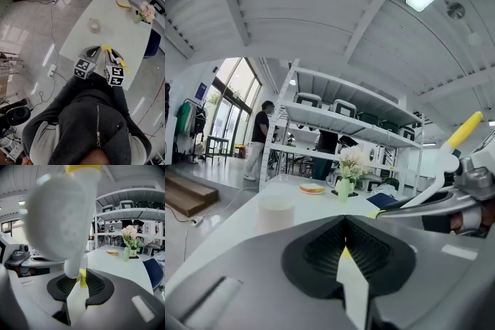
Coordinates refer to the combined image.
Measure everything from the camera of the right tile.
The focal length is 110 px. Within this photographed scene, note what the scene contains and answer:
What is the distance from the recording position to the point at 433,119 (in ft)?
6.49

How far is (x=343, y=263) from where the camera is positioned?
180mm

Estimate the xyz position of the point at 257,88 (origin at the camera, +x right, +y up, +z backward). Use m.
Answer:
(-4.432, 4.458, -5.168)

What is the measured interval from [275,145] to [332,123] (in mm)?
712

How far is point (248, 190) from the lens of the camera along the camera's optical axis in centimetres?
152.0

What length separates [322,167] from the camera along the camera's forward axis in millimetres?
1752

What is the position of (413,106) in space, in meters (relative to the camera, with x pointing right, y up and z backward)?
(1.836, 1.338, -1.814)

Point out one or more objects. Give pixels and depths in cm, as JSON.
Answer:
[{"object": "cup", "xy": [276, 210], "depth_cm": 19.9}]

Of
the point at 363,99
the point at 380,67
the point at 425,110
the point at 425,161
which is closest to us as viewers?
the point at 363,99

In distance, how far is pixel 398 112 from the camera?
1303 millimetres

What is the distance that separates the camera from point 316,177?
174.9cm

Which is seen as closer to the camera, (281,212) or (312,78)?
(281,212)

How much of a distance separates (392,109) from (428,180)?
457.9 cm

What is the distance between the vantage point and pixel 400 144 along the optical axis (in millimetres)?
1464

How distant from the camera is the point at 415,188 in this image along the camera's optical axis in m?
1.34

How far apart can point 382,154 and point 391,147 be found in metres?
2.31

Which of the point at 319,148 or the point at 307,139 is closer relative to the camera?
the point at 319,148

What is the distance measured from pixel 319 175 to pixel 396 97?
2.33m
